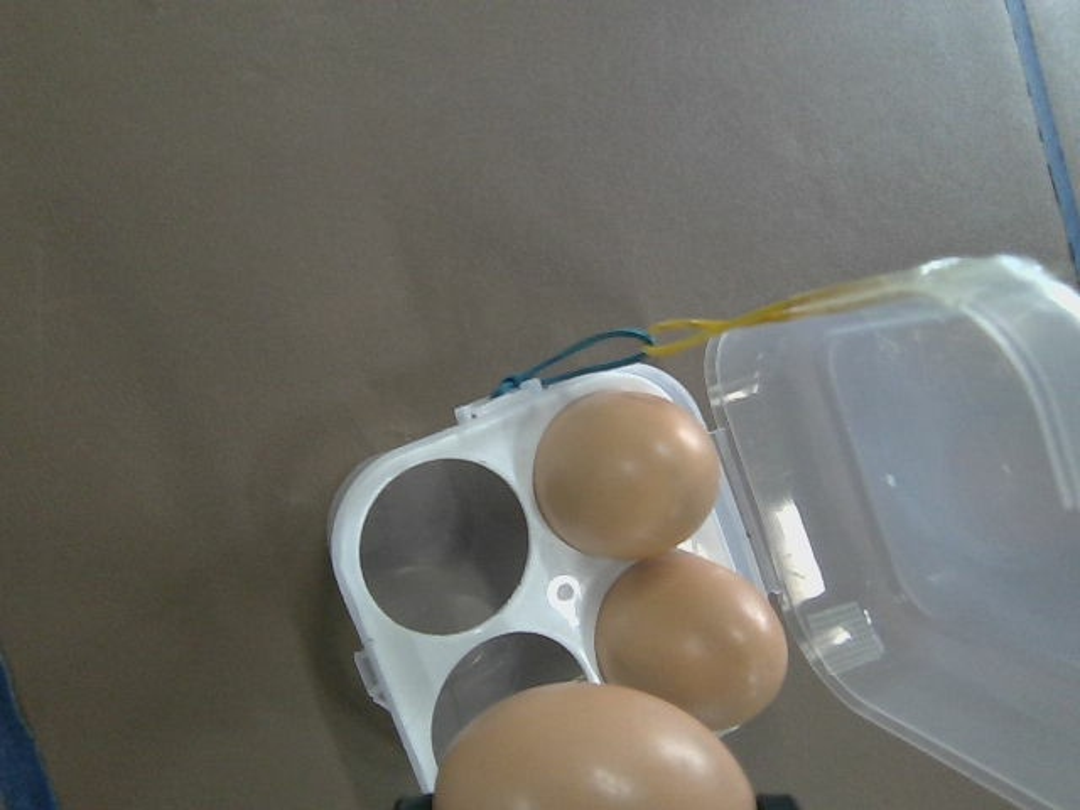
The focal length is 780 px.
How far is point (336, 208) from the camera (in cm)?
21.4
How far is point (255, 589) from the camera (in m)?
0.20
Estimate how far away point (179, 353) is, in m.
0.20
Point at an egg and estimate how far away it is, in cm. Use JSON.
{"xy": [564, 746], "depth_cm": 12.7}
